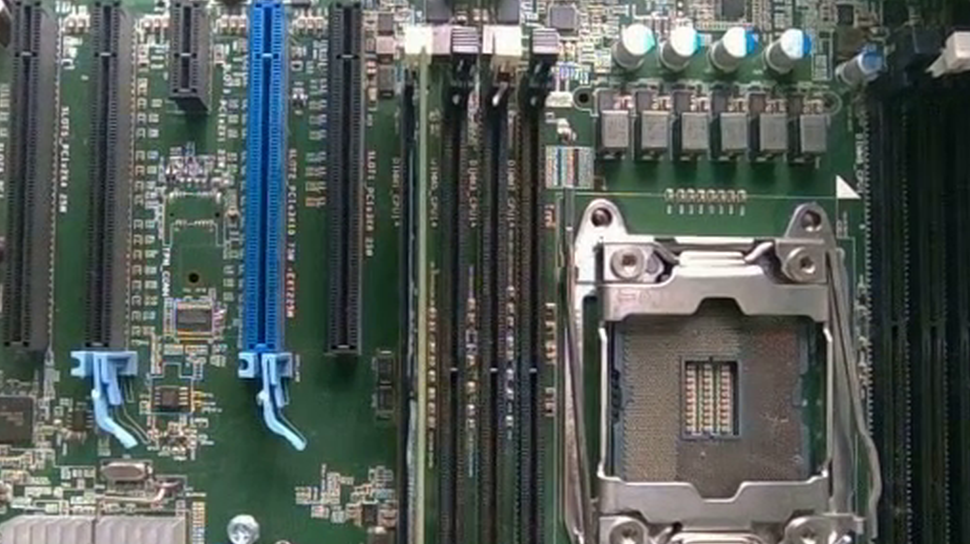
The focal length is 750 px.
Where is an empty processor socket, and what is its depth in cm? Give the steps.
Pixel: (711, 382)
Edge pixels: (565, 399), (854, 396)
Span in pixels = sqrt((854 - 565)^2 + (399 - 396)^2) = 289 px
Real span ≈ 7.7 cm
Distance from the camera = focal length * real span / span in pixels = 750 * 7.7 / 289 = 20.0 cm
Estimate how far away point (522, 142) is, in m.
0.199
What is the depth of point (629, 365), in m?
0.196
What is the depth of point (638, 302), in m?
0.191
